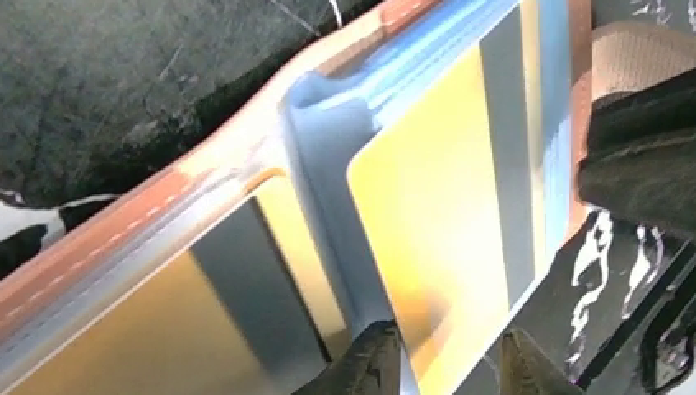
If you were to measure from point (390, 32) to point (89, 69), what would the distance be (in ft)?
0.166

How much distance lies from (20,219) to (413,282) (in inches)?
2.95

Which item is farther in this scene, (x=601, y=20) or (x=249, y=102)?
(x=601, y=20)

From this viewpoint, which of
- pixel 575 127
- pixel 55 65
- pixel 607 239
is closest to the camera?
pixel 55 65

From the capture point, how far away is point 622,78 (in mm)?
184

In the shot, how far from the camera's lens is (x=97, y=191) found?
0.348 feet

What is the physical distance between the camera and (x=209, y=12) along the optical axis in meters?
0.105

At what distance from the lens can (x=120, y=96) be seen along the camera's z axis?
10.2cm

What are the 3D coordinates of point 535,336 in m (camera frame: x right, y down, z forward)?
(0.065, 0.048, 0.238)

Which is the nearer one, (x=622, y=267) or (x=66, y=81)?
(x=66, y=81)

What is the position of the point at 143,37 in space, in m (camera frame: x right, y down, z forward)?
(-0.026, -0.021, 0.101)

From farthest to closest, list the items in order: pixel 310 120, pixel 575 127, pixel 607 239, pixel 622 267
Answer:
1. pixel 622 267
2. pixel 607 239
3. pixel 575 127
4. pixel 310 120

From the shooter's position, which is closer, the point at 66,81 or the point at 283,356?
the point at 66,81

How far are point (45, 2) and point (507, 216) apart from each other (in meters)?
0.108

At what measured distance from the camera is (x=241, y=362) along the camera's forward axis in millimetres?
127

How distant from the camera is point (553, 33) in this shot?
148 millimetres

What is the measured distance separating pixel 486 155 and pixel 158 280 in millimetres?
72

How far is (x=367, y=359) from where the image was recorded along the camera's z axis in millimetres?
119

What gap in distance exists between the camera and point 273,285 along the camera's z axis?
4.92 inches

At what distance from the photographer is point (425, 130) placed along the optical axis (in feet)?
0.427

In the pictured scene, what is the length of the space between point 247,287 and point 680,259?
263 mm

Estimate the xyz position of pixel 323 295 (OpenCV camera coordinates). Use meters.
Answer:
(-0.004, 0.019, 0.135)
